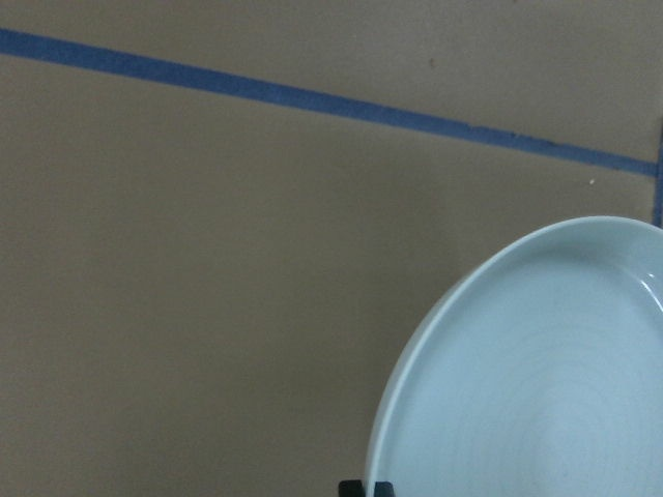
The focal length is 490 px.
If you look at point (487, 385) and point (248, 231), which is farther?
point (248, 231)

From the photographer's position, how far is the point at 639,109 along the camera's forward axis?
318mm

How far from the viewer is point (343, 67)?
0.791 ft

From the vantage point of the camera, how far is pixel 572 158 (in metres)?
0.30

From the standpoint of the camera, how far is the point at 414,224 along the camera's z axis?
0.26 m

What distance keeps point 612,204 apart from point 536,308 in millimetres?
175

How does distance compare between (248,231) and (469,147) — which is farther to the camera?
(469,147)

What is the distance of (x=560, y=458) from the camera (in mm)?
188

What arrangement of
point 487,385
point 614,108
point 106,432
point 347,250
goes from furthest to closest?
point 614,108 > point 347,250 > point 106,432 > point 487,385

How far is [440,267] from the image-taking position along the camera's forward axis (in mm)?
266

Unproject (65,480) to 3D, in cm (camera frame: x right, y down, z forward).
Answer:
(-11.0, 9.3, 20.2)

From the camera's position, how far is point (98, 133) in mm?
202

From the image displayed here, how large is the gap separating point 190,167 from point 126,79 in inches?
1.72

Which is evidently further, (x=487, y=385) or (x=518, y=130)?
(x=518, y=130)

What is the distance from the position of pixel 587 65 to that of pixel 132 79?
0.26 meters

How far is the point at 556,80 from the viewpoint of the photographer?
0.956ft

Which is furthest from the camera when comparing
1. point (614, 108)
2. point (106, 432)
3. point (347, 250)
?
point (614, 108)

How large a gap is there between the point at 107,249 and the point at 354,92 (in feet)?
0.45

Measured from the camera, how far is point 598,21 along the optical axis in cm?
30.3

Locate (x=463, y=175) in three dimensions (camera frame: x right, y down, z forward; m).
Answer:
(0.073, -0.045, 0.269)

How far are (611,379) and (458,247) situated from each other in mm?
102

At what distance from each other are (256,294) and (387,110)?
11.5 cm

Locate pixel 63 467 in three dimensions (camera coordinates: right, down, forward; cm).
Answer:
(-11.1, 8.7, 20.2)
